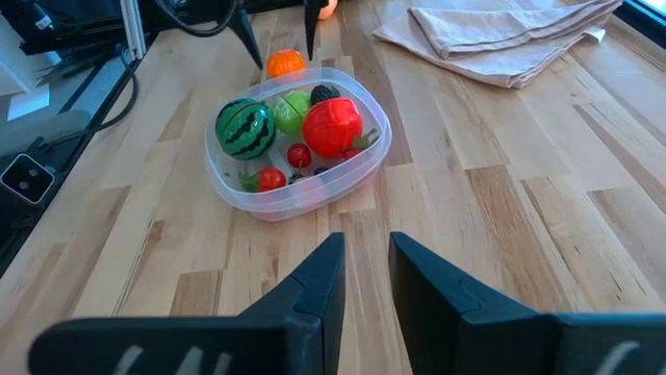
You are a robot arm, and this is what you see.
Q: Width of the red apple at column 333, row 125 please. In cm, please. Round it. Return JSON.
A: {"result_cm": 6}
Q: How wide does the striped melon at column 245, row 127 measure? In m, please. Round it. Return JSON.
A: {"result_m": 0.06}
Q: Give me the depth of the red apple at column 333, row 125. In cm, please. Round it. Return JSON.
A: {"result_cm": 30}
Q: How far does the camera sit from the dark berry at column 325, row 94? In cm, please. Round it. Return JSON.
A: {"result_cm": 33}
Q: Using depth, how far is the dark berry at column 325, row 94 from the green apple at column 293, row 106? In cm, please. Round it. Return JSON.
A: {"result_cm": 3}
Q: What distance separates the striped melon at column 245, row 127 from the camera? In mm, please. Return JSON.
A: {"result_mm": 304}
